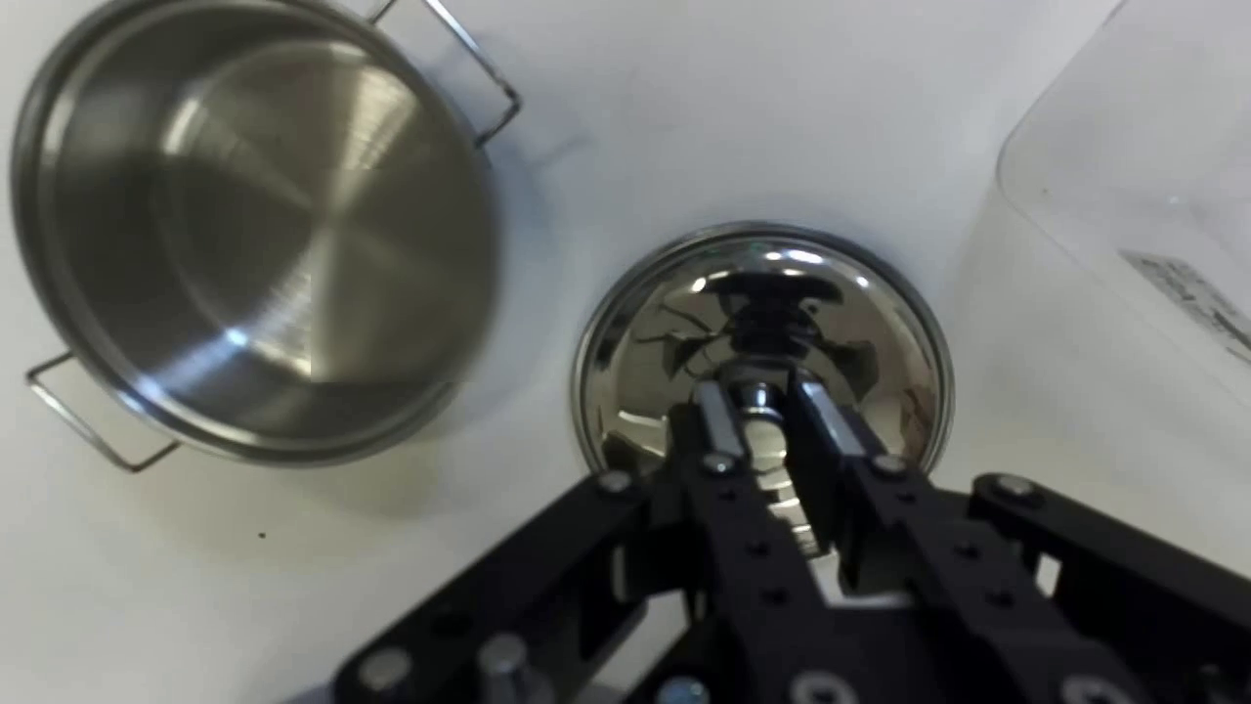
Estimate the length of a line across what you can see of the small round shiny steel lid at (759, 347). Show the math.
True size: about 9.0 cm
Opposite edges: (580, 348), (946, 346)
Size in pixels = sqrt((946 - 580)^2 + (348 - 346)^2) = 366 px
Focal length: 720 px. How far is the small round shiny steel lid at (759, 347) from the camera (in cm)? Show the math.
Depth = focal length * true size / size in pixels = 720 * 9.0 / 366 = 17.7 cm
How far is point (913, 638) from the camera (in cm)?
9.1
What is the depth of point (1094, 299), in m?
0.176
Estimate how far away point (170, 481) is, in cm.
21.4
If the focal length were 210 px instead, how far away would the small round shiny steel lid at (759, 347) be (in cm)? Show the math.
Depth = focal length * true size / size in pixels = 210 * 9.0 / 366 = 5.2 cm
